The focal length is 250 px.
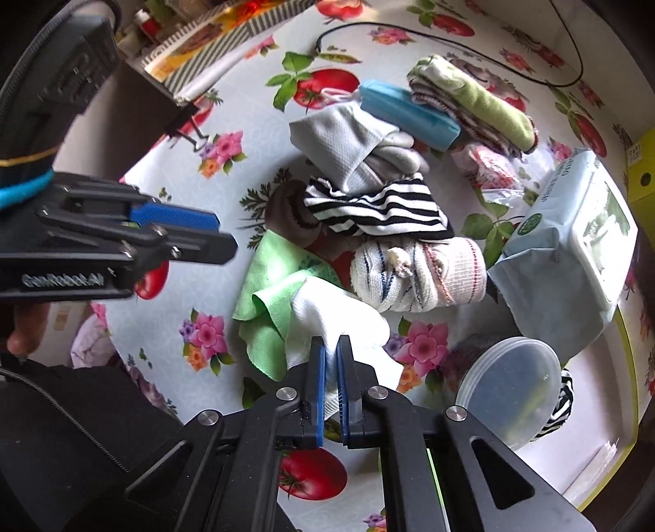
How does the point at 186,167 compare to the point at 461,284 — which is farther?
the point at 186,167

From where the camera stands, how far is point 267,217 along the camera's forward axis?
19.3cm

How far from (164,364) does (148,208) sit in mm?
159

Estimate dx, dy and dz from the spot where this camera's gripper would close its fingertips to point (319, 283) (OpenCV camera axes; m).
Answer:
(-0.005, -0.034, 0.007)

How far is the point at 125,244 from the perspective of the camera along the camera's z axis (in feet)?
0.234

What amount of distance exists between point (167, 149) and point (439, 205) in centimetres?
29.7

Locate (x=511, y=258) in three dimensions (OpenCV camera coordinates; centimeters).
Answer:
(11.3, -1.2, 12.5)

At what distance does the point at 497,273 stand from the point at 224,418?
16.2 cm

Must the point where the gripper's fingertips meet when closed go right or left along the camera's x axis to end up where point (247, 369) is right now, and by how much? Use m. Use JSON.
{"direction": "left", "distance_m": 0.064}

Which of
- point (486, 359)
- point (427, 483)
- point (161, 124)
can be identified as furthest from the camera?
point (161, 124)

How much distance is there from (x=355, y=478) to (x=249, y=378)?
4.86 inches

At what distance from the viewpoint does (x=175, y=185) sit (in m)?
0.217

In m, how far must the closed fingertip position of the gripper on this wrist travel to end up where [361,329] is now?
0.020

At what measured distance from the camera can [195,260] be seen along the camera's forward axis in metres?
0.117

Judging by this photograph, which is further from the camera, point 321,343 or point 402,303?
point 402,303

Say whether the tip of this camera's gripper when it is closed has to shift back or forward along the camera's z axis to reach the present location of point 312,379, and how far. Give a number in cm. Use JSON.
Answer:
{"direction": "back", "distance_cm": 4.0}

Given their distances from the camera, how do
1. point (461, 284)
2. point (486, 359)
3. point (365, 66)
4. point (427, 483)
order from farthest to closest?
point (365, 66), point (461, 284), point (486, 359), point (427, 483)

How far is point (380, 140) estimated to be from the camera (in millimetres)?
140

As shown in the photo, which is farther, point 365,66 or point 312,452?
point 365,66

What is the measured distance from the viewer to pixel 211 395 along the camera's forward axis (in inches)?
7.36

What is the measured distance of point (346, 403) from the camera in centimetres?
7.8

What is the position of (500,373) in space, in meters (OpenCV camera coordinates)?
(0.088, 0.049, 0.099)

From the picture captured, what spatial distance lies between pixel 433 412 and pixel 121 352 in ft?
1.027

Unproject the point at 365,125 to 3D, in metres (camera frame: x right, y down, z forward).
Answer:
(0.024, -0.097, 0.138)

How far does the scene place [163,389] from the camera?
19.7 centimetres

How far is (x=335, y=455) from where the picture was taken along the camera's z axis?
164 millimetres

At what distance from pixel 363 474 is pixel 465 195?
23.8cm
